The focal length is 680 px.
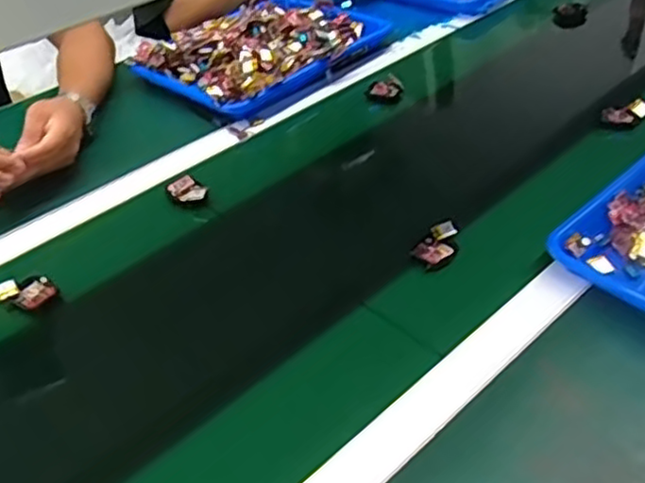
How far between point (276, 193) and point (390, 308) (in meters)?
0.402

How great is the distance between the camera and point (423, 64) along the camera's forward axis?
2.531m

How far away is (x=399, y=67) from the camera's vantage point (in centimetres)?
259.5

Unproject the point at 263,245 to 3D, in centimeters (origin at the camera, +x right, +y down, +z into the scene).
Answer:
(-13.0, 1.0, 151.0)

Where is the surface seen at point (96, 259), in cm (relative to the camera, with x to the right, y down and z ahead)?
(-23.9, 2.0, 71.8)

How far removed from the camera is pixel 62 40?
0.994 m

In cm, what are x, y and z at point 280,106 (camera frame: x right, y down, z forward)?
(-5.5, -17.7, 89.6)

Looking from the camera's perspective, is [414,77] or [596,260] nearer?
[596,260]

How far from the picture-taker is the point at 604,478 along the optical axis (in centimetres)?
48.2

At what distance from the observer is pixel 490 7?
1112 millimetres

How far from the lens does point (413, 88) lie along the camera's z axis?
2672 mm

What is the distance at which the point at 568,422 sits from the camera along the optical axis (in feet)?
1.675

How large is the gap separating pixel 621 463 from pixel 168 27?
99.1 cm

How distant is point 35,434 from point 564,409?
0.894 meters

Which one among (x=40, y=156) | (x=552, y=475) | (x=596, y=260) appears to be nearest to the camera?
(x=552, y=475)

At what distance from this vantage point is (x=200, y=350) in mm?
1408

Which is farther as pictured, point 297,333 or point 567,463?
point 297,333

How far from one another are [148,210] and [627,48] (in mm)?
1503

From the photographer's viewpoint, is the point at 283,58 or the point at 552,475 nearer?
the point at 552,475

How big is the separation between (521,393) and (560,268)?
0.528ft

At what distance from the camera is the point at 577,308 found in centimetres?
60.1

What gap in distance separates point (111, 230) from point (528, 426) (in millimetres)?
475

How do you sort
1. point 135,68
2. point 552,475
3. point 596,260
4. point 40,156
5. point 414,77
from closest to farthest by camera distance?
point 552,475 < point 596,260 < point 40,156 < point 135,68 < point 414,77
